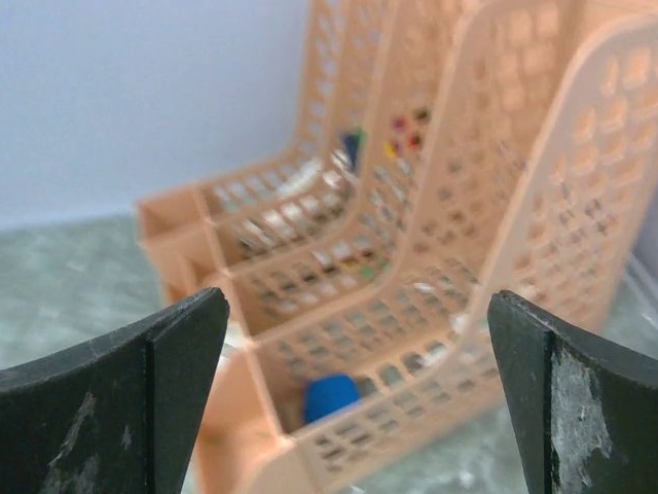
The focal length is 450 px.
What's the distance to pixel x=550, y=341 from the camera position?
Its depth is about 0.092 m.
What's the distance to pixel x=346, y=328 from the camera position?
Its depth is about 0.348 m.
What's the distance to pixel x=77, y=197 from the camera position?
Its depth is about 0.650 m.
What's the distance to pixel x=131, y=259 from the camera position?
Its depth is about 0.557 m.
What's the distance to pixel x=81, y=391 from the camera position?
Its depth is about 0.083 m.
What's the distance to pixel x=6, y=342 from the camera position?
Its depth is about 0.490 m.
